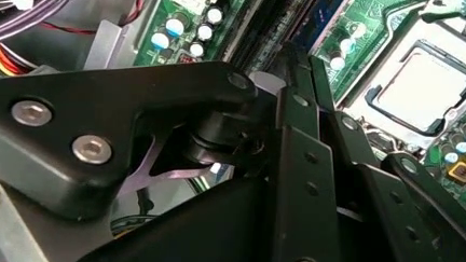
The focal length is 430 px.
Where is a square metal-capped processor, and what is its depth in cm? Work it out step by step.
Location: (432, 71)
Edges: (383, 131), (462, 34)
Apparent span = sqrt((462 - 383)**2 + (131 - 34)**2) = 125 px
Physical span ~ 5.5 cm
Distance from the camera = focal length * physical span / apparent span = 430 * 5.5 / 125 = 18.9 cm
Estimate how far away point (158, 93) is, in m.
0.097
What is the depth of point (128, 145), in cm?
7.9
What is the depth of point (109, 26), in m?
0.198
